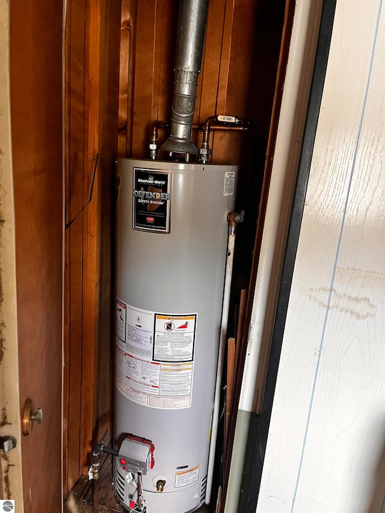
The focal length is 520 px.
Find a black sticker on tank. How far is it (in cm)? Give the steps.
Position in the image: (151, 199)
Opposite edges: (150, 169), (152, 231)
Span in pixels = sqrt((152 - 150)**2 + (231 - 169)**2) = 62 px
True span ~ 23.4 cm
Distance from the camera = focal length * true span / span in pixels = 520 * 23.4 / 62 = 196.3 cm
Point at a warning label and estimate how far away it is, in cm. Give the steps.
Position in the image: (155, 358)
Opposite edges: (141, 309), (168, 408)
Span in pixels = sqrt((168 - 141)**2 + (408 - 309)**2) = 103 px
True span ~ 42.3 cm
Distance from the camera = focal length * true span / span in pixels = 520 * 42.3 / 103 = 213.6 cm
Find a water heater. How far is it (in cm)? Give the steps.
Position in the image: (166, 327)
Opposite edges: (159, 512), (176, 163)
Span in pixels = sqrt((176 - 159)**2 + (512 - 163)**2) = 349 px
True span ~ 142.8 cm
Distance from the camera = focal length * true span / span in pixels = 520 * 142.8 / 349 = 212.8 cm
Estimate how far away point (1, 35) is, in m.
1.190
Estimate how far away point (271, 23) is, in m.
2.198
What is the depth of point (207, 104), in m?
2.274
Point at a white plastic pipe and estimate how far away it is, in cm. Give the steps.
Position in the image: (221, 361)
Opposite edges: (207, 503), (233, 231)
Span in pixels = sqrt((233 - 207)**2 + (503 - 231)**2) = 273 px
True span ~ 117.5 cm
Distance from the camera = focal length * true span / span in pixels = 520 * 117.5 / 273 = 223.8 cm
